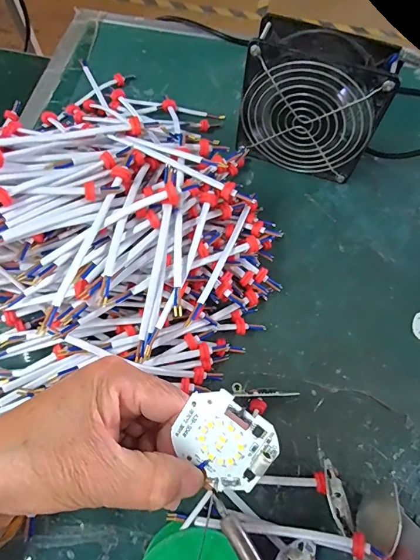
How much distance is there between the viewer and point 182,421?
0.186 metres

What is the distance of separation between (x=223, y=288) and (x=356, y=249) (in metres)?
0.145

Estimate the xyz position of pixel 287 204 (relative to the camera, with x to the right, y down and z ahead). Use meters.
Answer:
(0.077, -0.075, 0.370)

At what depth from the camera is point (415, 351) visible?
31.0 centimetres

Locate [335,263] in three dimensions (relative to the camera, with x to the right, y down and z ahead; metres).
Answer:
(0.115, -0.015, 0.343)

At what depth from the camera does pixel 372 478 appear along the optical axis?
10.55 inches

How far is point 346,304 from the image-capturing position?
32.6 centimetres

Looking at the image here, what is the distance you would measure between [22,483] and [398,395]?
266 mm

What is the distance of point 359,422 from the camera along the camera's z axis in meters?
0.286

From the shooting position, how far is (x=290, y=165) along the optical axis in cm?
37.9

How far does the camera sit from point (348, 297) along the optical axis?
12.95 inches

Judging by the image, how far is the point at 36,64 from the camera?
436 millimetres

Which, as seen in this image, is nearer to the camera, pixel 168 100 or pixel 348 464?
pixel 348 464

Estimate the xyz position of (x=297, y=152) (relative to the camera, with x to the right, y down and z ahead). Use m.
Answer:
(0.085, -0.124, 0.363)

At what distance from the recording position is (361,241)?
353mm

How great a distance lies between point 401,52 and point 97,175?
248 millimetres

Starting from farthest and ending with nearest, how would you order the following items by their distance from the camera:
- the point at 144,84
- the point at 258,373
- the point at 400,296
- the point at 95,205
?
the point at 144,84, the point at 400,296, the point at 258,373, the point at 95,205

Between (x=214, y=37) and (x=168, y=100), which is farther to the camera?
(x=214, y=37)

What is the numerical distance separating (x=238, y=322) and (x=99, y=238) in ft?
0.412

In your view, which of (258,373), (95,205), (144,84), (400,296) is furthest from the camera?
(144,84)

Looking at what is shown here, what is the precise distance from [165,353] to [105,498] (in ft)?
0.427

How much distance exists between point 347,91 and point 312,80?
1.13 inches

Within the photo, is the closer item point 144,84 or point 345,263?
point 345,263
